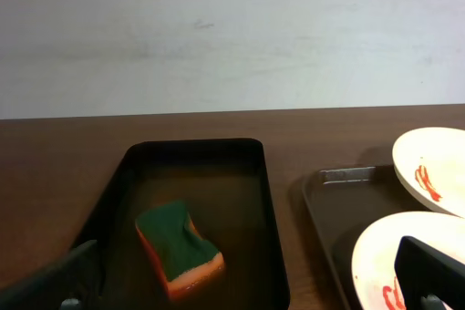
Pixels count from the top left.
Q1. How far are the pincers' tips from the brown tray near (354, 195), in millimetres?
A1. ~318 millimetres

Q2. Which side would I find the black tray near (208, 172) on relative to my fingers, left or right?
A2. left

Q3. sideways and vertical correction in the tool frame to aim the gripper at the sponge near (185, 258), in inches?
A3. left: 2.4 inches, down: 5.3 inches

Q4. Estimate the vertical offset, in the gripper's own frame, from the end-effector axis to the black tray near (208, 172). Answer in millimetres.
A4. down: 144 millimetres

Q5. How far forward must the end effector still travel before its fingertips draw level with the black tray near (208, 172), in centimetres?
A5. ~29.7 centimetres

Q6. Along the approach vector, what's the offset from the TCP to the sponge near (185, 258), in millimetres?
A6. ~128 millimetres

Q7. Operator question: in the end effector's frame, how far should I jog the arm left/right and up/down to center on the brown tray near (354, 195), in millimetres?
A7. right: 133 millimetres, down: 149 millimetres

